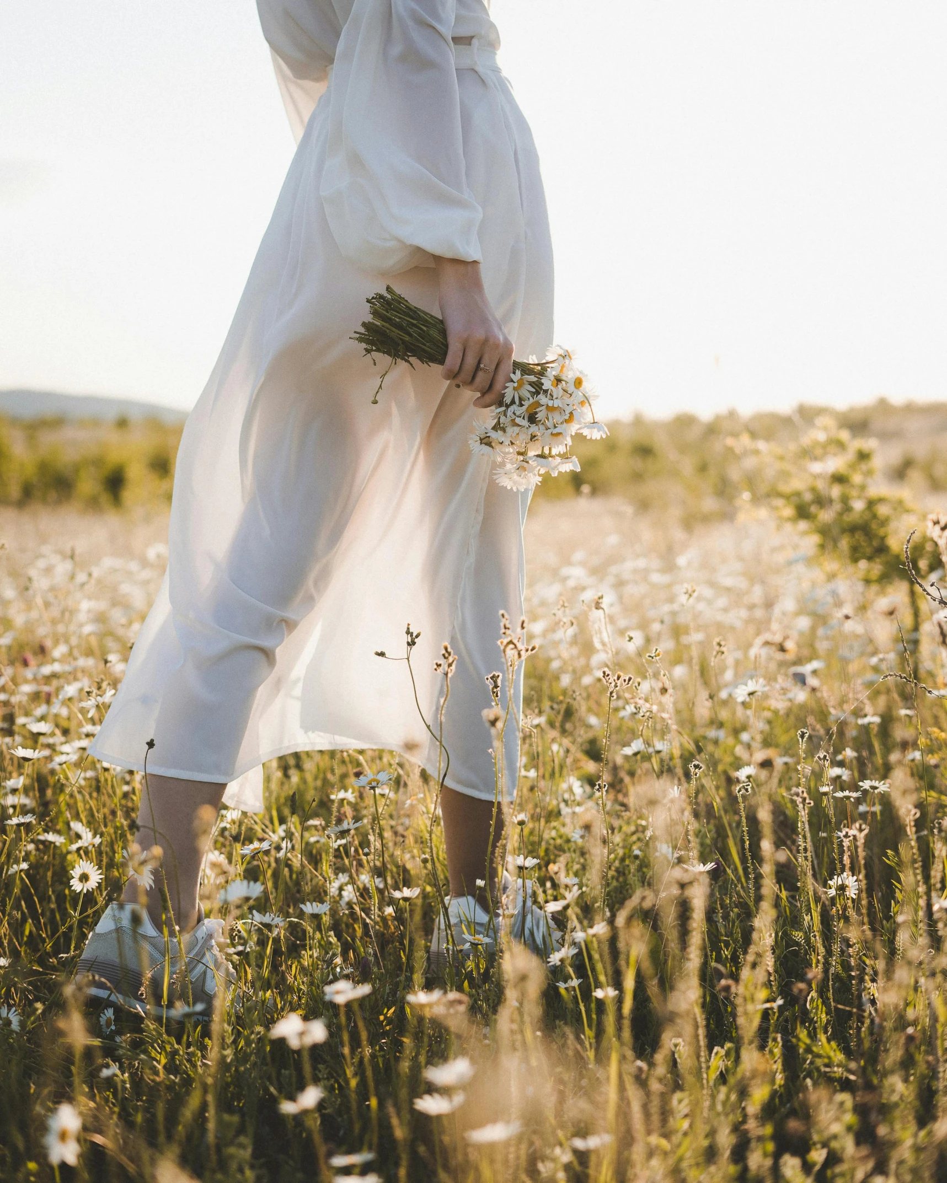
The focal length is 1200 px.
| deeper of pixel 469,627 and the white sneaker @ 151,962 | Pixel 469,627 |
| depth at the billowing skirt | 1.4 m |
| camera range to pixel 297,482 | 1.4 m |
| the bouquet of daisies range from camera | 1.4 m |
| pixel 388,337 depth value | 1.3 m |
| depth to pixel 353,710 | 1.6 m |
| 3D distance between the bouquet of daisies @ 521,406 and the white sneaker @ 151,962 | 0.7 m |
